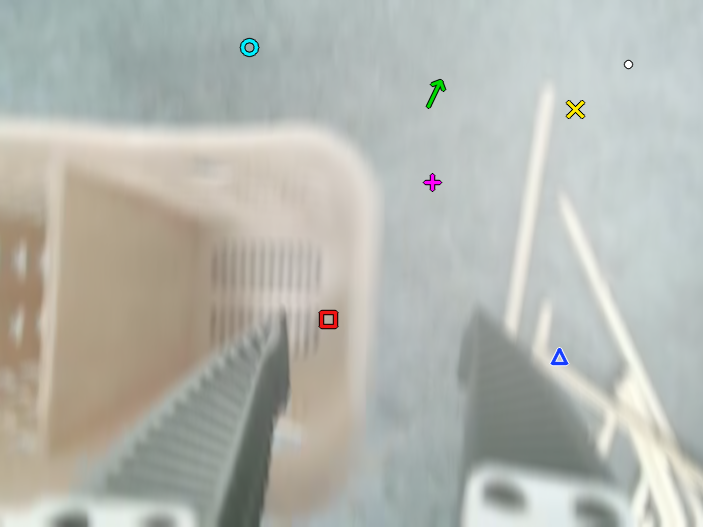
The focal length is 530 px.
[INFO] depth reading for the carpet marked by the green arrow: 22.2 cm
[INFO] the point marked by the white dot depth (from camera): 22.1 cm
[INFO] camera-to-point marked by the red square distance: 23.6 cm
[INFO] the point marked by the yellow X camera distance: 22.2 cm
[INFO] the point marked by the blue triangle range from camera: 22.7 cm
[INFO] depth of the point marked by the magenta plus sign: 22.5 cm
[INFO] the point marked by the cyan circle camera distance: 22.4 cm
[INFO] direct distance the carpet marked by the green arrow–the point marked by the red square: 11.3 cm
